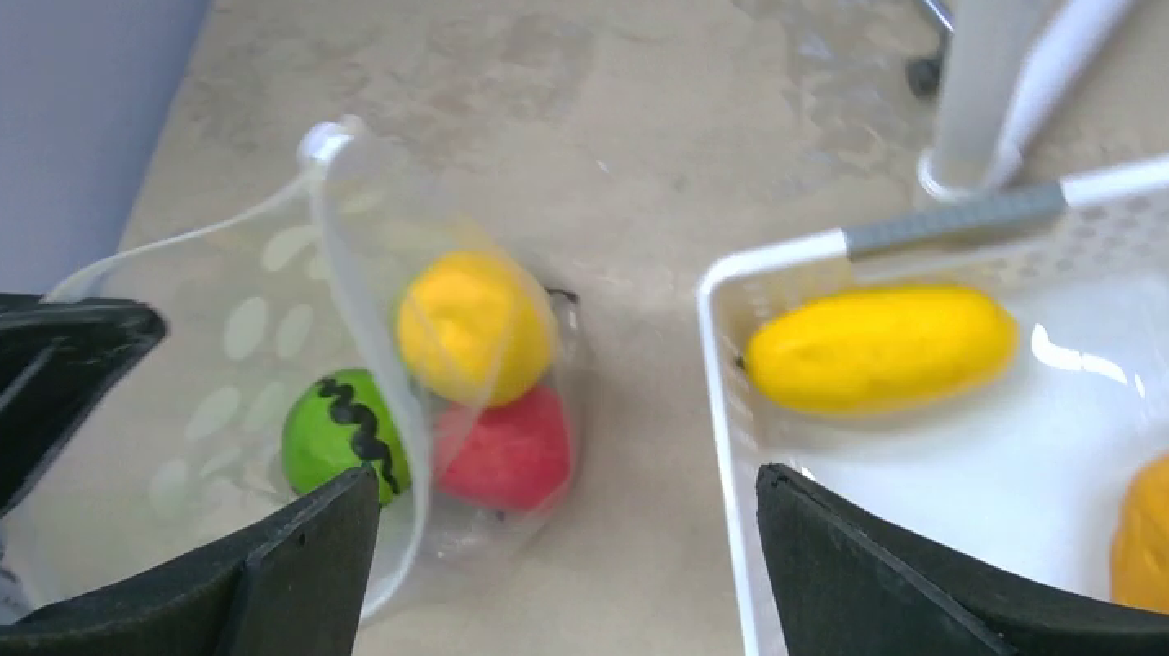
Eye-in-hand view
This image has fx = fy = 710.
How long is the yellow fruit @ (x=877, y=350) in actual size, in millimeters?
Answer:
Approximately 114 millimeters
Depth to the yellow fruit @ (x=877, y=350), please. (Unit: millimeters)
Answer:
Approximately 297 millimeters
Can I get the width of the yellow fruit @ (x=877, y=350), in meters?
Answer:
Approximately 0.055 meters
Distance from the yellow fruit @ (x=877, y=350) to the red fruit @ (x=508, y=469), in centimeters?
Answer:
Approximately 17.4 centimeters
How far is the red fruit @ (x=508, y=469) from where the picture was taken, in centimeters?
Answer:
Approximately 34.0 centimeters
